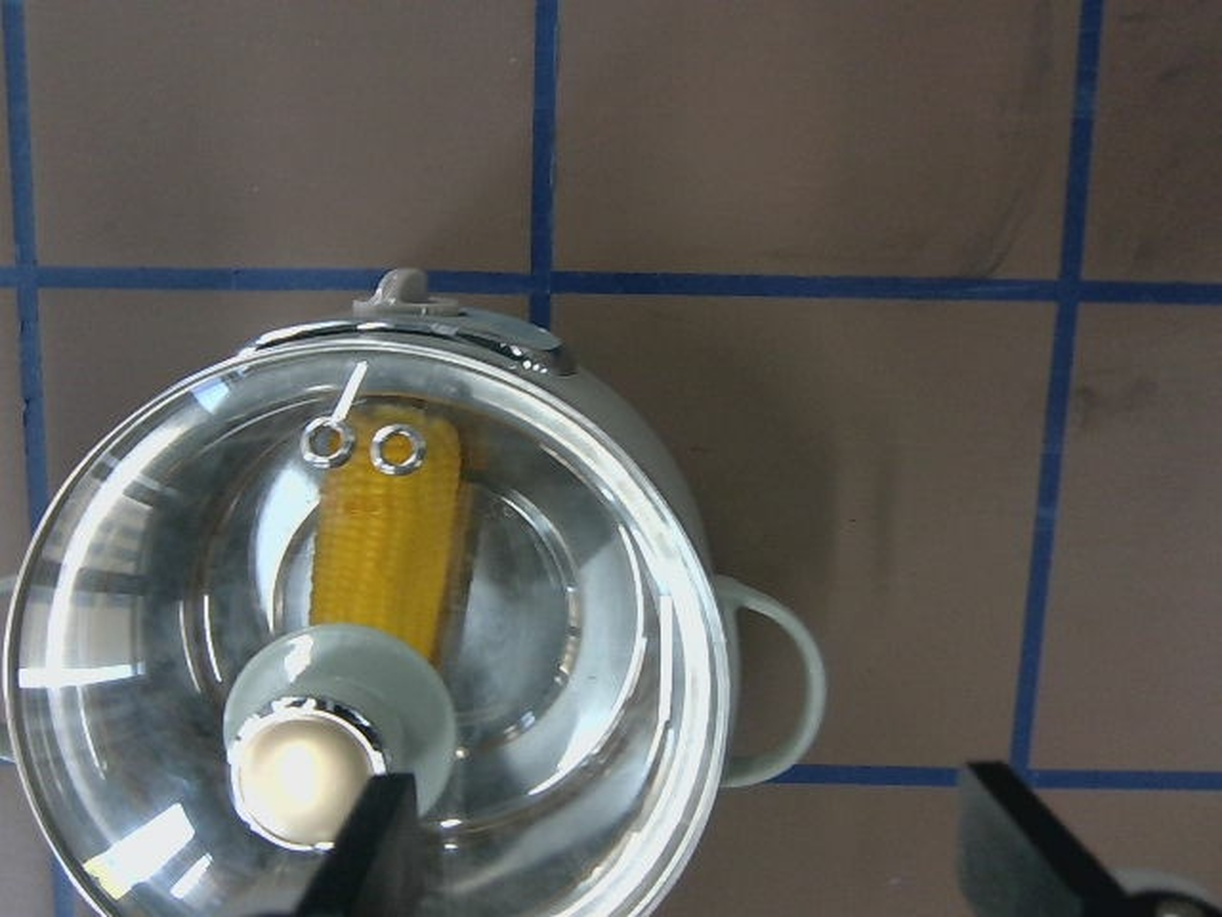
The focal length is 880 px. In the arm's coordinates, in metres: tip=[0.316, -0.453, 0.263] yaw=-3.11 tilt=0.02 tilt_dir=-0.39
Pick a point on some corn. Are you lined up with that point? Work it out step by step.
Corn: pixel (392, 537)
Spot straight below the gripper: (661, 600)
Offset right in the image ≈ -0.098 m
Offset up in the image ≈ 0.017 m
Image right, in the arm's axes = (cos(yaw), sin(yaw)) = (cos(-3.11), sin(-3.11)) = (-1.000, -0.032)
Image up, in the arm's axes = (-sin(yaw), cos(yaw)) = (0.032, -1.000)
Move = offset right × image right + offset up × image up = -0.098 × (-1.000, -0.032) + 0.017 × (0.032, -1.000) = (0.099, -0.014) m
New position = tip + move = (0.316, -0.453) + (0.099, -0.014) = (0.415, -0.467) m
Length of the move = √(0.099² + (-0.014)²) = 0.100 m
Lined up (within 0.02 m)? 0.100 ≥ 0.02, so no
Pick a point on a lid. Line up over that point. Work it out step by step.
Lid: pixel (575, 612)
Spot straight below the gripper: (661, 600)
Offset right in the image ≈ -0.035 m
Offset up in the image ≈ -0.027 m
Image right, in the arm's axes = (cos(yaw), sin(yaw)) = (cos(-3.11), sin(-3.11)) = (-1.000, -0.032)
Image up, in the arm's axes = (-sin(yaw), cos(yaw)) = (0.032, -1.000)
Move = offset right × image right + offset up × image up = -0.035 × (-1.000, -0.032) + (-0.027) × (0.032, -1.000) = (0.034, 0.028) m
New position = tip + move = (0.316, -0.453) + (0.034, 0.028) = (0.350, -0.425) m
Length of the move = √(0.034² + 0.028²) = 0.044 m
Lined up already (within 0.02 m)? 0.044 ≥ 0.02, so no
